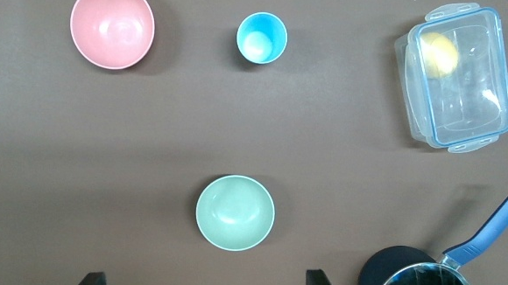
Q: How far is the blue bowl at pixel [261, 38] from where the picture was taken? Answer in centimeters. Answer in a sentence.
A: Relative to the camera, the blue bowl at pixel [261, 38] sits at a depth of 59.1 cm.
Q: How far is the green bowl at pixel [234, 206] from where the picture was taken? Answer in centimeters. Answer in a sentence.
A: Relative to the camera, the green bowl at pixel [234, 206] sits at a depth of 62.3 cm.
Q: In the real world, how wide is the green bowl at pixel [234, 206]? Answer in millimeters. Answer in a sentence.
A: In reality, the green bowl at pixel [234, 206] is 138 mm wide.
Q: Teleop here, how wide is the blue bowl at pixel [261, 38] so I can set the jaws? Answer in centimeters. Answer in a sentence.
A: Edge to edge, the blue bowl at pixel [261, 38] spans 8.1 cm.
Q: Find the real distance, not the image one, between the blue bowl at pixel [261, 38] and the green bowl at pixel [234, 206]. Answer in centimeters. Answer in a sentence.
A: The direct distance between the blue bowl at pixel [261, 38] and the green bowl at pixel [234, 206] works out to 30.4 cm.
